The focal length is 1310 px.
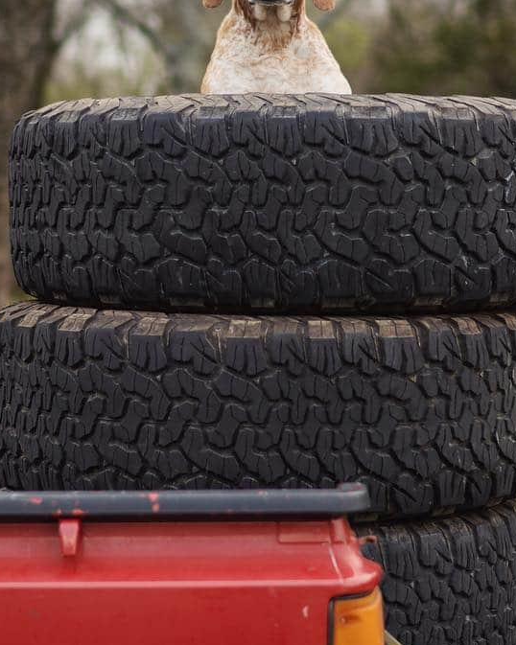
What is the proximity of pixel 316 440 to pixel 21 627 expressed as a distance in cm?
68

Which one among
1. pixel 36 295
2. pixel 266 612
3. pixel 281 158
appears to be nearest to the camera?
pixel 266 612

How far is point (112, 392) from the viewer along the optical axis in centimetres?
243

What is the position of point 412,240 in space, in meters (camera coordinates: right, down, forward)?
(0.28, -0.15, 2.40)

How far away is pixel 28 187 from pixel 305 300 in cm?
67

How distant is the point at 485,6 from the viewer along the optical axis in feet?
76.1

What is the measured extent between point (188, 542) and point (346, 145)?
31.3 inches

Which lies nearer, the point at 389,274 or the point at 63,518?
the point at 63,518

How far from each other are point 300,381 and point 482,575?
594 millimetres

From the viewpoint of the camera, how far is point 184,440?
2.40 metres

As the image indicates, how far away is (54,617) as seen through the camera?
6.33 ft

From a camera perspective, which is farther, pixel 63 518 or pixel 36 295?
pixel 36 295

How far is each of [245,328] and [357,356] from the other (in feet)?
0.68

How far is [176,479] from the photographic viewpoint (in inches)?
95.6

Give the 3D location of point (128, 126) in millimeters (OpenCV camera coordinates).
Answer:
(-241, -363, 2421)

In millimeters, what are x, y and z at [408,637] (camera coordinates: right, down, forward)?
(284, 595, 2532)

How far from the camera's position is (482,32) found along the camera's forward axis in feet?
70.6

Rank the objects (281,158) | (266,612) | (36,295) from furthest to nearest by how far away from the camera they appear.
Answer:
(36,295), (281,158), (266,612)

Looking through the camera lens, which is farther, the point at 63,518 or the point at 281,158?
the point at 281,158

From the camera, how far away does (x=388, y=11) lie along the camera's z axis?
26.5m

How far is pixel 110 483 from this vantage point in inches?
97.9

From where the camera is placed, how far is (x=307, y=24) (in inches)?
137

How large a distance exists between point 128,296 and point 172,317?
107 millimetres
